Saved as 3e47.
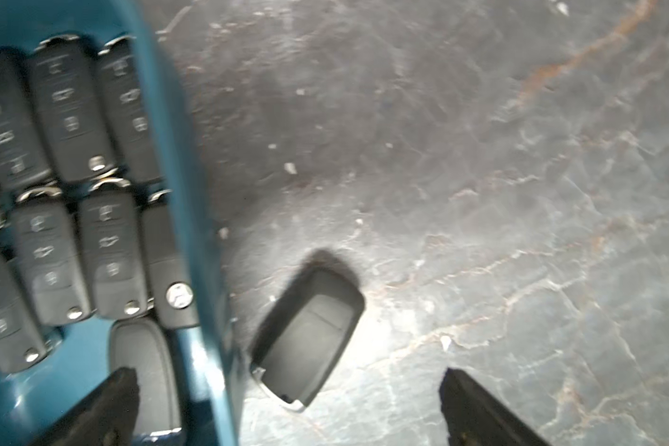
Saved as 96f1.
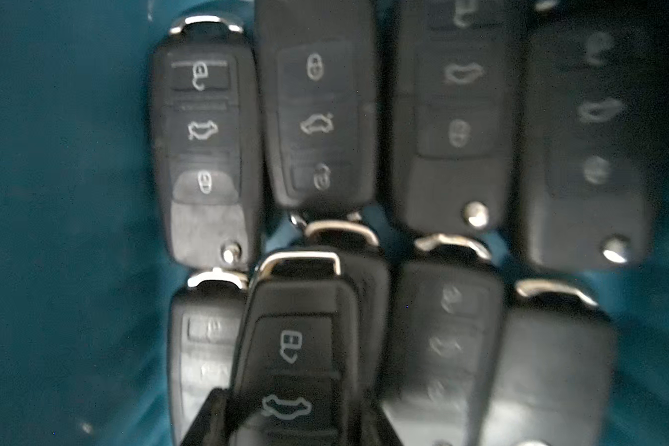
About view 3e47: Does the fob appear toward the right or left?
left
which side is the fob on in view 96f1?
left
